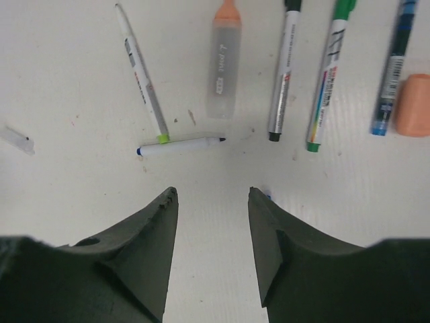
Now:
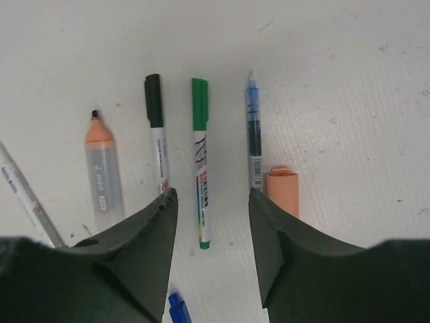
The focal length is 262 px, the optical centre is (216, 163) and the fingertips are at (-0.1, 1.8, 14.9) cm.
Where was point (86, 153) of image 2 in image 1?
[213, 30]
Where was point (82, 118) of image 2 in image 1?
out of view
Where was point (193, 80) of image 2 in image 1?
out of view
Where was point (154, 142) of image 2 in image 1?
[288, 27]
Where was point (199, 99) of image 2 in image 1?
out of view
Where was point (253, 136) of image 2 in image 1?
[402, 33]
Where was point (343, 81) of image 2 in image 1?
out of view
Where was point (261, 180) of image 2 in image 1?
[398, 84]
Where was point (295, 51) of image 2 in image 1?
out of view
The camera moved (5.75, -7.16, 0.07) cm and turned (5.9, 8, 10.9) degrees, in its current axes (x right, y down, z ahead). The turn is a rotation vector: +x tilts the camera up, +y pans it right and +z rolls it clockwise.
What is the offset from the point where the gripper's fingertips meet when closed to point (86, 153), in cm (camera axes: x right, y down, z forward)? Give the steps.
Match in image 1: (213, 30)
Lens distortion: small
Without the rotation = (213, 30) rotated by (-5.9, -8, -10.9) degrees = (155, 67)
Shift in y = 67 - 153 = -86 px
Pixels from centre = 67 - 163 = -96 px
Depth = (focal length · move down - pixels from centre · move ahead) / shift = (262 · (-7.16) - (-96) · 0.07) / (-86) = (-1875.92 - (-6.72)) / (-86) = -1869.2 / (-86) = 21.7 cm
Right of the camera = (x - centre x) · depth / focal length = (86 - 216) · 21.7 / 262 = -10.8 cm
Down from the camera = (y - centre y) · depth / focal length = (153 - 163) · 21.7 / 262 = -0.8 cm
Offset = (right, down, depth) - fingertips = (-10.8, -0.8, 21.7) - (-0.1, 1.8, 14.9) = (-10.7, -2.6, 6.8) cm
If I closed now, would that point be between the fingertips? no
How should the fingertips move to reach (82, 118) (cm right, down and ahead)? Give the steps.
Match in image 1: out of view, so can't triangulate
Estimated depth ≈ 22.3 cm
Right of the camera = (x - centre x) · depth / focal length = (82 - 216) · 22.3 / 262 = -11.4 cm
Down from the camera = (y - centre y) · depth / focal length = (118 - 163) · 22.3 / 262 = -3.8 cm
Offset = (right, down, depth) - fingertips = (-11.4, -3.8, 22.3) - (-0.1, 1.8, 14.9) = (-11.3, -5.6, 7.4) cm
If I closed now, would that point be between the fingertips? no
